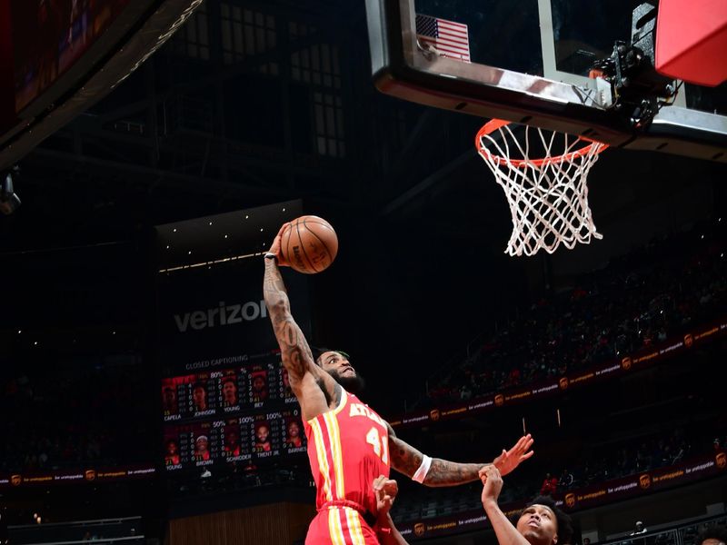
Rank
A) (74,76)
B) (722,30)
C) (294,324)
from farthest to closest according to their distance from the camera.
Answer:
(294,324), (74,76), (722,30)

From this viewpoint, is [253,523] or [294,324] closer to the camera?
[294,324]

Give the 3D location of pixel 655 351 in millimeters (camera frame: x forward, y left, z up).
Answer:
(17922, -4731, -1287)

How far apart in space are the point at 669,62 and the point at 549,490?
15614mm

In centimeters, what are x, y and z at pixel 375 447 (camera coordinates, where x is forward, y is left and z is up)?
(496, -5, -78)

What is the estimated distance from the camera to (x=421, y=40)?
4.97 metres

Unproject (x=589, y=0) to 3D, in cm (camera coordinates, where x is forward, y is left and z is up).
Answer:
(611, -125, 150)

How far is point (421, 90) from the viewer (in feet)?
16.0

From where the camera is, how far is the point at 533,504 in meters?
4.35

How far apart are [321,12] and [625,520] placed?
34.8ft

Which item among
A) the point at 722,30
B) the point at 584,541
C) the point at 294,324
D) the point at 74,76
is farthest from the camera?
the point at 584,541

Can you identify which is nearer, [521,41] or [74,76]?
[74,76]

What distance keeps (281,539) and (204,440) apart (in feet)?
6.84

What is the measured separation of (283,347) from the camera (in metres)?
5.05

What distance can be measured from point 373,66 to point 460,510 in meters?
15.8

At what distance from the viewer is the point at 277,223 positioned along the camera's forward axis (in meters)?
19.8

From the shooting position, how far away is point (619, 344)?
19.0 meters

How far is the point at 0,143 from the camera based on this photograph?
5.06m

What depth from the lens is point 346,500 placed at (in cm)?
477

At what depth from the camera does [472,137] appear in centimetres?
1986

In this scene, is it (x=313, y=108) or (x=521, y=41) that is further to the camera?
(x=313, y=108)

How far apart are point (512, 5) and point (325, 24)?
15084 millimetres

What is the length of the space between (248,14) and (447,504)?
9.62m
